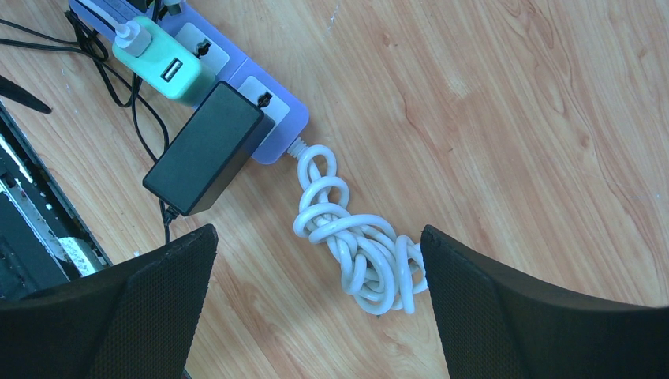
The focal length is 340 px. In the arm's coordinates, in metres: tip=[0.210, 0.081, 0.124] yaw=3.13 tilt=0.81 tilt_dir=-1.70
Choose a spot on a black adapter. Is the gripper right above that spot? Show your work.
Black adapter: at (226, 129)
Spot straight below the gripper: (309, 210)
Offset right in the image ≈ -0.045 m
Offset up in the image ≈ 0.047 m
Image right, in the arm's axes = (cos(yaw), sin(yaw)) = (cos(3.13), sin(3.13)) = (-1.000, 0.012)
Image up, in the arm's axes = (-sin(yaw), cos(yaw)) = (-0.012, -1.000)
Move = offset right × image right + offset up × image up = -0.045 × (-1.000, 0.012) + 0.047 × (-0.012, -1.000) = (0.044, -0.048) m
New position = tip + move = (0.210, 0.081) + (0.044, -0.048) = (0.254, 0.033) m
Distance to move = √(0.044² + (-0.048)²) = 0.065 m
Lined up (within 0.02 m)? 0.065 ≥ 0.02, so no
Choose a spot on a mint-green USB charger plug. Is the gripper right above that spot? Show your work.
Mint-green USB charger plug: at (168, 66)
Spot straight below the gripper: (309, 210)
Offset right in the image ≈ -0.073 m
Offset up in the image ≈ 0.078 m
Image right, in the arm's axes = (cos(yaw), sin(yaw)) = (cos(3.13), sin(3.13)) = (-1.000, 0.012)
Image up, in the arm's axes = (-sin(yaw), cos(yaw)) = (-0.012, -1.000)
Move = offset right × image right + offset up × image up = -0.073 × (-1.000, 0.012) + 0.078 × (-0.012, -1.000) = (0.072, -0.079) m
New position = tip + move = (0.210, 0.081) + (0.072, -0.079) = (0.282, 0.002) m
Distance to move = √(0.072² + (-0.079)²) = 0.107 m
Lined up (within 0.02 m)? 0.107 ≥ 0.02, so no
